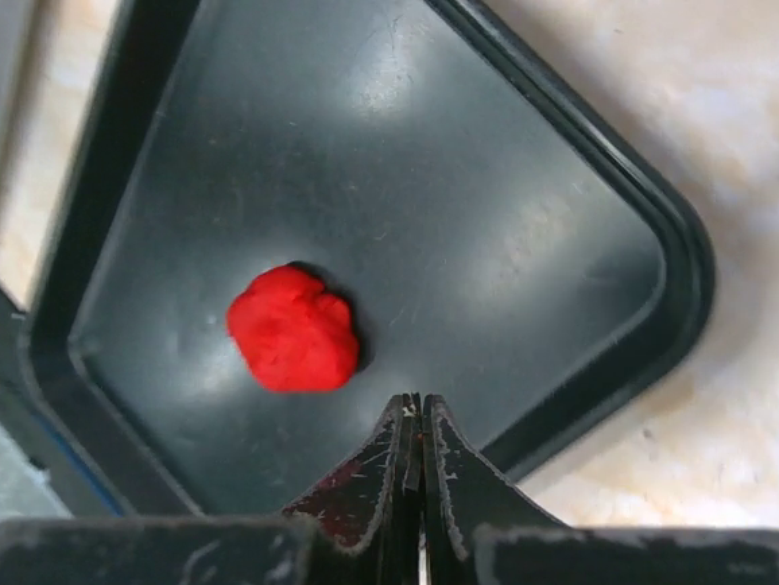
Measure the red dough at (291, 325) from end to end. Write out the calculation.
True span ≈ 5.9 cm
Endpoints: (262, 273), (328, 389)
Span in the image = √((328 - 262)² + (389 - 273)²) = 133 px
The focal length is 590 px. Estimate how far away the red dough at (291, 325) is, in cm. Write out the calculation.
Distance from the camera = focal length × true span / span in the image = 590 × 5.9 / 133 = 26.2 cm
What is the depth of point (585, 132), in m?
0.18
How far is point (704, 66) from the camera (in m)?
0.17
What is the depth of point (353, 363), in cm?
25.1
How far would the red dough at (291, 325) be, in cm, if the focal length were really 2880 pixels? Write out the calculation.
Distance from the camera = focal length × true span / span in the image = 2880 × 5.9 / 133 = 127.8 cm
